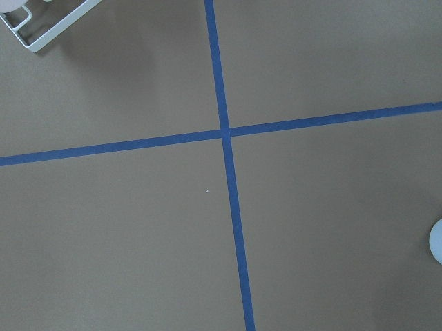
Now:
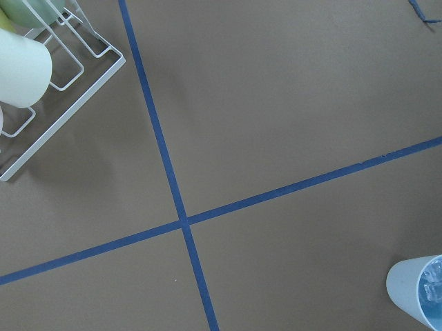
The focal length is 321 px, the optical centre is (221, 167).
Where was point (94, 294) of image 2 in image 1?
[119, 189]
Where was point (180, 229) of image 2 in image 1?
[220, 140]
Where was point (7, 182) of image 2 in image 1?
[36, 54]
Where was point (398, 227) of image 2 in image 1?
out of view
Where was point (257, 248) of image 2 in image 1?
[299, 174]
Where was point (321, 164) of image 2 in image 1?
[389, 96]
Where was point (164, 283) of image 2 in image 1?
[194, 192]
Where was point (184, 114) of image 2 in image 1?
[245, 10]
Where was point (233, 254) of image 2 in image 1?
[272, 175]
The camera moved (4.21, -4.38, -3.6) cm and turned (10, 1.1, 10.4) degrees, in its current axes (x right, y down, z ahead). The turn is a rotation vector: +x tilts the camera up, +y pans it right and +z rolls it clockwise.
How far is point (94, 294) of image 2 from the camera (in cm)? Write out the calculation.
In image 1: (119, 189)
Lens distortion: small
Corrected for the turn = (119, 189) rotated by (-10, -1.1, -10.4) degrees = (120, 266)
Shift in y = 266 - 294 = -28 px
Pixels from centre = 266 - 167 = 99 px
Depth = (focal length * move down - pixels from centre * move ahead) / shift = (321 * (-4.38) - 99 * (-3.6)) / (-28) = (-1405.98 - (-356.4)) / (-28) = -1049.58 / (-28) = 37.5 cm
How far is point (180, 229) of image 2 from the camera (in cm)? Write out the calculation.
In image 1: (220, 140)
Lens distortion: small
Corrected for the turn = (220, 140) rotated by (-10, -1.1, -10.4) degrees = (214, 197)
Shift in x = 214 - 180 = 34 px
Pixels from centre = 214 - 221 = -7 px
Depth = (focal length * move right - pixels from centre * move ahead) / shift = (321 * 4.21 - (-7) * (-3.6)) / 34 = (1351.41 - 25.2) / 34 = 1326.21 / 34 = 39.0 cm
